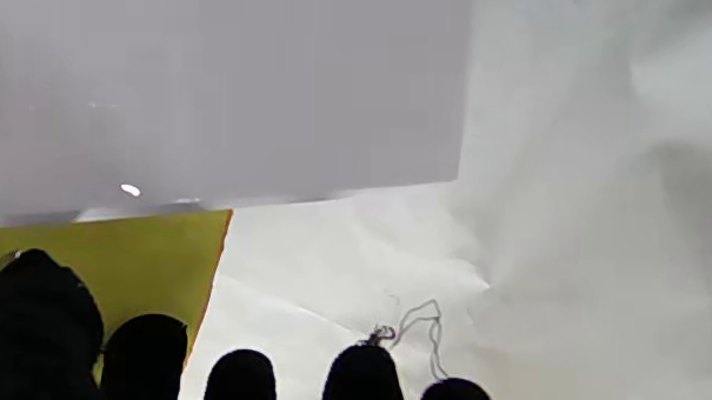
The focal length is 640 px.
Seen from the camera, pixel (224, 294) lies at a depth of 88.1 centimeters.
From the lens, pixel (508, 228) is about 77.7 centimeters away.
Relative to the camera, pixel (311, 51) sits at a depth of 14.3 centimeters.
In camera coordinates, pixel (613, 304) has a depth of 70.4 centimeters.
In this photo, of pixel (420, 22) and pixel (410, 318), the more distant one is pixel (410, 318).
In camera coordinates, pixel (711, 281) has a depth of 65.7 centimeters.
